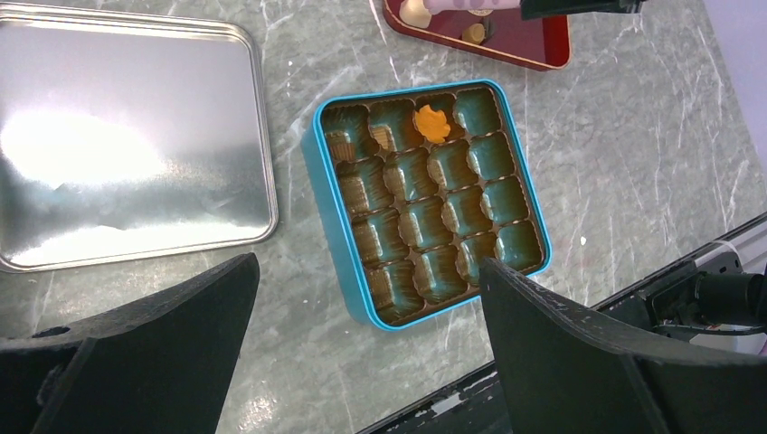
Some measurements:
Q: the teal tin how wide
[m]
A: ~0.194 metres
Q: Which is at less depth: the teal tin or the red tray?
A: the teal tin
